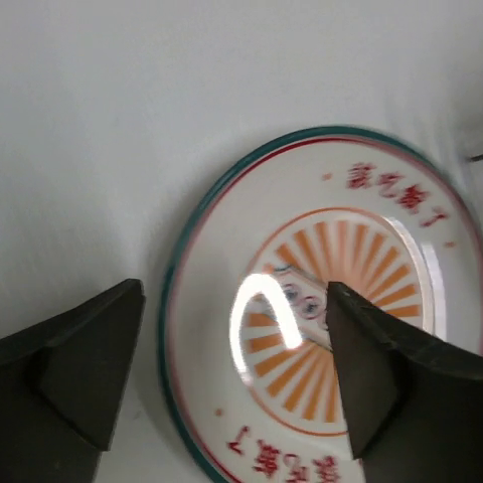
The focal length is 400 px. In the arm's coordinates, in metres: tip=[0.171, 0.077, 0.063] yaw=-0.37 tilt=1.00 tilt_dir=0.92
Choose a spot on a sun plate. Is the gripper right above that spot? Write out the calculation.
Sun plate: at (302, 378)
Where the gripper would land: (201, 284)
Offset right in the image ≈ 0.053 m
Offset up in the image ≈ -0.049 m
Image right, in the arm's axes = (cos(yaw), sin(yaw)) = (cos(-0.37), sin(-0.37)) = (0.932, -0.362)
Image up, in the arm's axes = (-sin(yaw), cos(yaw)) = (0.362, 0.932)
Move = offset right × image right + offset up × image up = 0.053 × (0.932, -0.362) + (-0.049) × (0.362, 0.932) = (0.032, -0.065) m
New position = tip + move = (0.171, 0.077) + (0.032, -0.065) = (0.203, 0.012) m
Distance to move = √(0.032² + (-0.065)²) = 0.072 m
Lined up (within 0.02 m)? 0.072 ≥ 0.02, so no
